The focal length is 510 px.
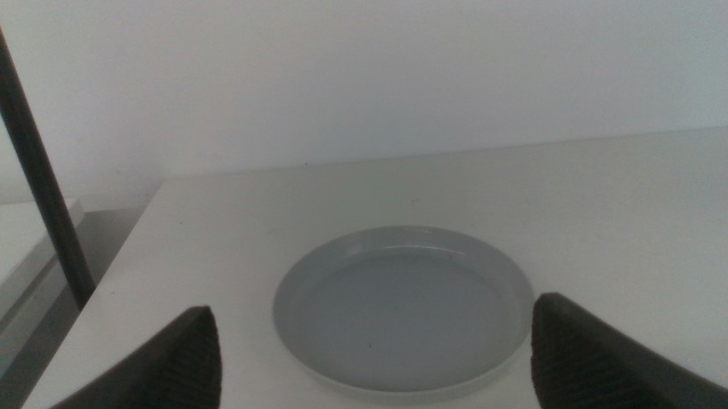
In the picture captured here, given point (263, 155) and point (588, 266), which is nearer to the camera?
point (588, 266)

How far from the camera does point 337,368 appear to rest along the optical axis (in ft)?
1.101

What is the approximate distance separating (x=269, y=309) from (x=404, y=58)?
0.336 meters

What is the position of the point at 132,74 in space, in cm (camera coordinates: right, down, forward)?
(-26.5, -14.8, 57.7)

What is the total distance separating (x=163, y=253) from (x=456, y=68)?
0.377 m

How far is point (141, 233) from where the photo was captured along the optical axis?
1.719 feet

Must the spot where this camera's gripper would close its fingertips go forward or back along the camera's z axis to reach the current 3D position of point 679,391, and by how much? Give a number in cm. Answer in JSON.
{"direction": "back", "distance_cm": 4.4}

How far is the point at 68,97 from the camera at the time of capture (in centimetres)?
58.5

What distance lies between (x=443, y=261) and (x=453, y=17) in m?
0.293

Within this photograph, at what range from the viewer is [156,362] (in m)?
0.088

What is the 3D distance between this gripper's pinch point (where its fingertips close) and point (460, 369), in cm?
22.7

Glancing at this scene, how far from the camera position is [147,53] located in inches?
22.35

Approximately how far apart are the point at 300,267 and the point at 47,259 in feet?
0.948

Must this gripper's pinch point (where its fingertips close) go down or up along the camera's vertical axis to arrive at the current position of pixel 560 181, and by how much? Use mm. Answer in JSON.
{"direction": "up", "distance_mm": 57}

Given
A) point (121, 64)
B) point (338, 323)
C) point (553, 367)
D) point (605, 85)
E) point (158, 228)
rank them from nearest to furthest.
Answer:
1. point (553, 367)
2. point (338, 323)
3. point (158, 228)
4. point (121, 64)
5. point (605, 85)

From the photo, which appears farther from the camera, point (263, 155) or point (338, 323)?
point (263, 155)

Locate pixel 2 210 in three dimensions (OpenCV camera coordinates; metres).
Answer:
(-0.417, 0.004, 0.587)

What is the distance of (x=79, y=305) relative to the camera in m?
0.443

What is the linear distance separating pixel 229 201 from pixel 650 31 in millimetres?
517

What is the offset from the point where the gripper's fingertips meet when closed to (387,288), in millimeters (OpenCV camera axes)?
(10, 36, 291)

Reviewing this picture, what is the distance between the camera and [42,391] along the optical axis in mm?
334

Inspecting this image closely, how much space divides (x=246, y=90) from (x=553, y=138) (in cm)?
38.0

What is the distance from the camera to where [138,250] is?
19.43 inches

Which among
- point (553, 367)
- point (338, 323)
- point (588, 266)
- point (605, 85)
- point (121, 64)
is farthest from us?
point (605, 85)

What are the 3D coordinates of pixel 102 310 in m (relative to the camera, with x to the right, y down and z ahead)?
(-0.212, 0.082, 0.411)

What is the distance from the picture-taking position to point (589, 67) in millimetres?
608

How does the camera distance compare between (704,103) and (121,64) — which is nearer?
(121,64)
